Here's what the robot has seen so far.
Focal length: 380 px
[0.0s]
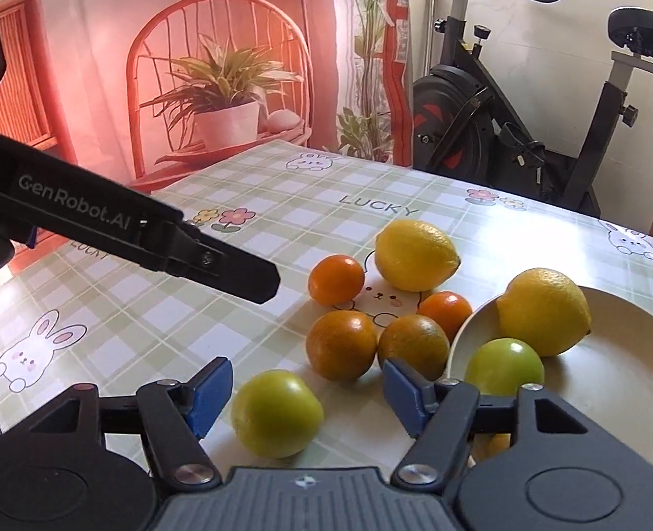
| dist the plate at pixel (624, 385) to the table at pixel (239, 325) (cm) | 28 |
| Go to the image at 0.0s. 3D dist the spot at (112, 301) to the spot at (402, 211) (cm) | 31 |
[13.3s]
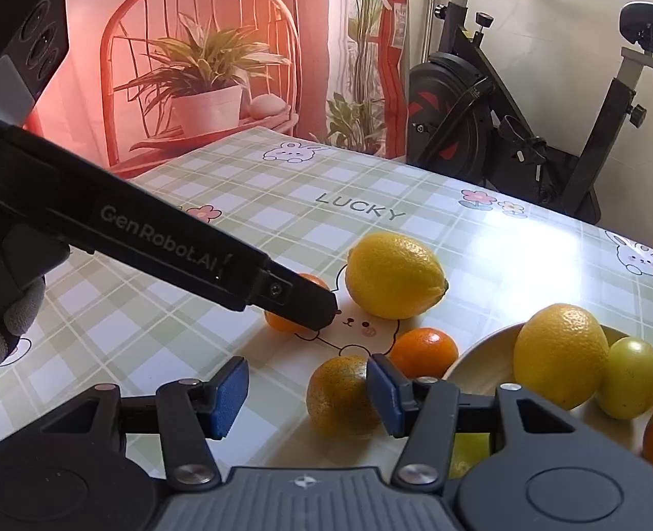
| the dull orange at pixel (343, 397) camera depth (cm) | 15 |
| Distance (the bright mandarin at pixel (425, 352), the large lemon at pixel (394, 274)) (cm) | 5 |
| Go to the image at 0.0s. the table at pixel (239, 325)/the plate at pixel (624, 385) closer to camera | plate |
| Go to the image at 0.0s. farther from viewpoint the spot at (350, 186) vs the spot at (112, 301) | spot at (350, 186) |
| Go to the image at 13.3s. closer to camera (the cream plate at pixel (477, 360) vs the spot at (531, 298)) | cream plate at pixel (477, 360) |
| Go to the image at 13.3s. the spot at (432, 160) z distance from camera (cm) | 123 |
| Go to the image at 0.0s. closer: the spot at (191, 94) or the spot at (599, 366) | spot at (599, 366) |
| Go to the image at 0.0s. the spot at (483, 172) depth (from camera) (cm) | 113 |
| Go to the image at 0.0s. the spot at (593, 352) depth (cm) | 21 |
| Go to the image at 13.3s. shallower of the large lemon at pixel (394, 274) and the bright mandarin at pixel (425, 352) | bright mandarin |
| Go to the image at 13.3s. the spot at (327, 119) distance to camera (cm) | 89 |
